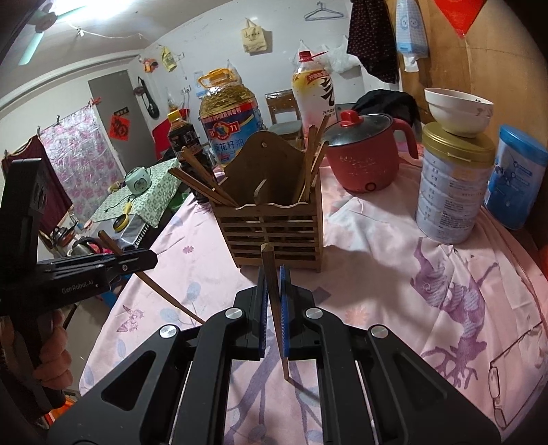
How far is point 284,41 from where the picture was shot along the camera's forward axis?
172.2 cm

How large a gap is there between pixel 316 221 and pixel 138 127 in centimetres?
323.1

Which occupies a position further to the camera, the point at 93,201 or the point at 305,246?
the point at 93,201

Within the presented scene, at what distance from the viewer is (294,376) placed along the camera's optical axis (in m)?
0.196

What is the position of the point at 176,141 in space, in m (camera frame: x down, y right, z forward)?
(-0.195, -0.244, 0.462)

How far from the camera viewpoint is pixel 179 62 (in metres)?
1.993

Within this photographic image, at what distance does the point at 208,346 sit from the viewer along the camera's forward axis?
0.060m

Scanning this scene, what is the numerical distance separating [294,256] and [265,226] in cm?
6.5

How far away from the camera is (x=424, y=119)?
0.708 m

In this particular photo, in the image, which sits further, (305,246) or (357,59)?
(357,59)

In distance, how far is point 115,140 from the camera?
201.3 cm

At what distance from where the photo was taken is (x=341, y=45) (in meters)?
1.607

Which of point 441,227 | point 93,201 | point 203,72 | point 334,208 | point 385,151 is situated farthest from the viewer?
point 203,72

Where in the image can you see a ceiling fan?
(34,38)

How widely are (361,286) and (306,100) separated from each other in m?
0.429

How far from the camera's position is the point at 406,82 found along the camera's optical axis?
0.763 metres

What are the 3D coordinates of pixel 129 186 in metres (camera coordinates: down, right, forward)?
(-0.275, -1.203, 1.435)

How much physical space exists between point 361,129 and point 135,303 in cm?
55.4
